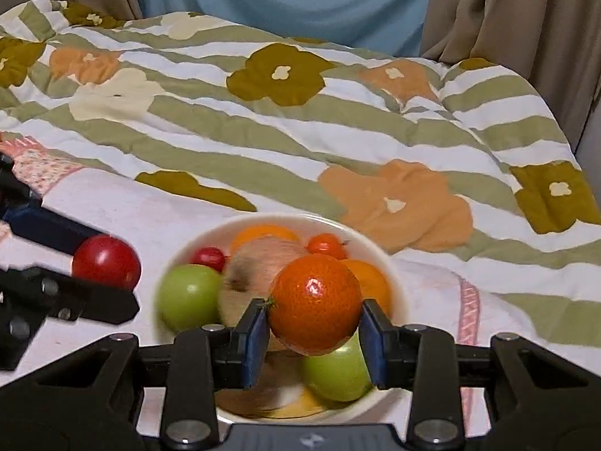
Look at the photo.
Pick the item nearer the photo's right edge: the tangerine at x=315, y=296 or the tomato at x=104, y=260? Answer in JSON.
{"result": "the tangerine"}
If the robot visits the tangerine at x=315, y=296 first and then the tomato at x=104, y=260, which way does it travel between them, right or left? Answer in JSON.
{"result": "left"}
